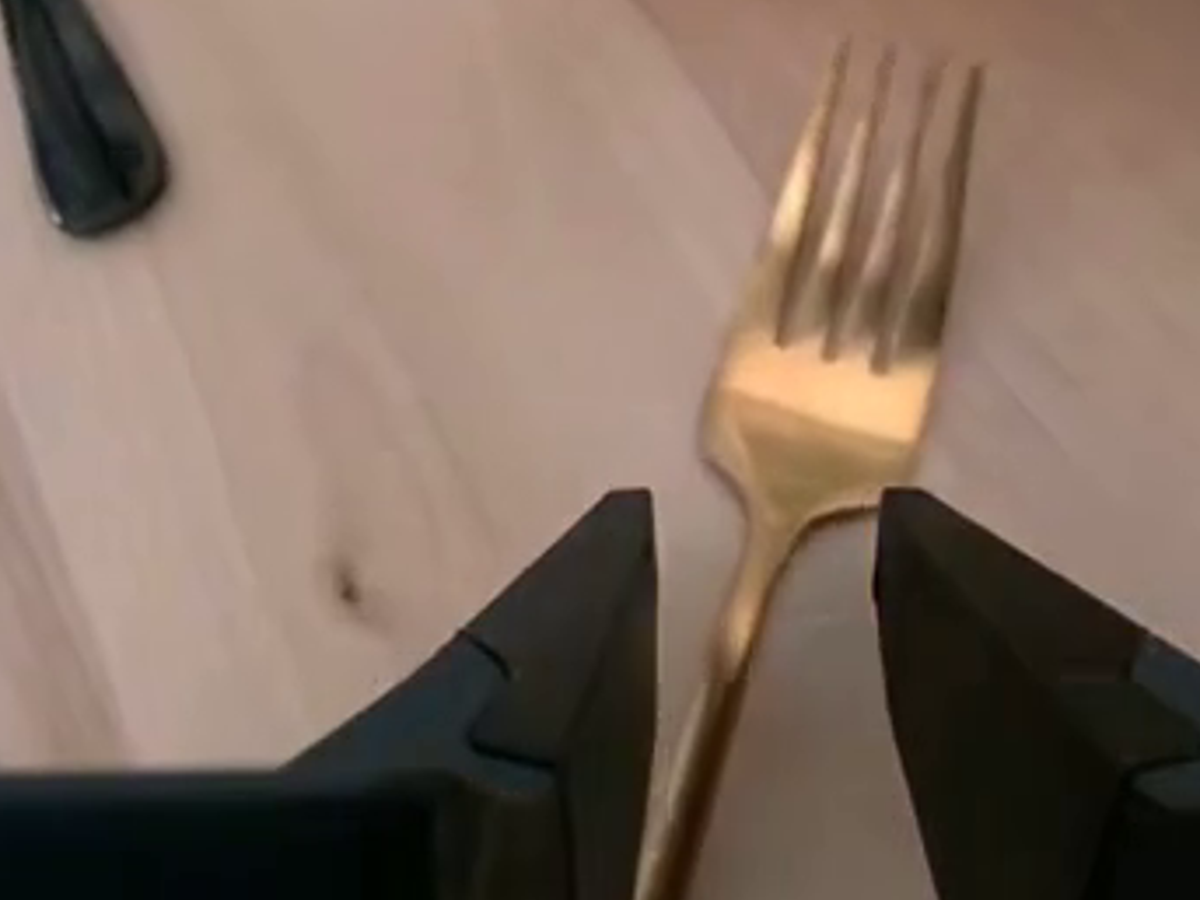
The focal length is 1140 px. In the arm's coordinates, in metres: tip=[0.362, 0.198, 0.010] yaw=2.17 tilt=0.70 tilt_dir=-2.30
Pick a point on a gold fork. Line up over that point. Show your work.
Gold fork: at (820, 397)
Spot straight below the gripper: (785, 579)
Error right in the picture ≈ 0.005 m
Error up in the picture ≈ 0.020 m
Picture right, in the arm's axes = (cos(yaw), sin(yaw)) = (cos(2.17), sin(2.17)) = (-0.564, 0.826)
Picture up, in the arm's axes = (-sin(yaw), cos(yaw)) = (-0.826, -0.564)
Move = error right × picture right + error up × picture up = 0.005 × (-0.564, 0.826) + 0.020 × (-0.826, -0.564) = (-0.019, -0.007) m
New position = tip + move = (0.362, 0.198) + (-0.019, -0.007) = (0.343, 0.191) m
Distance to move = √((-0.019)² + (-0.007)²) = 0.02025 m
Lined up to begin with (within 0.02 m)? 0.02025 ≥ 0.02, so no
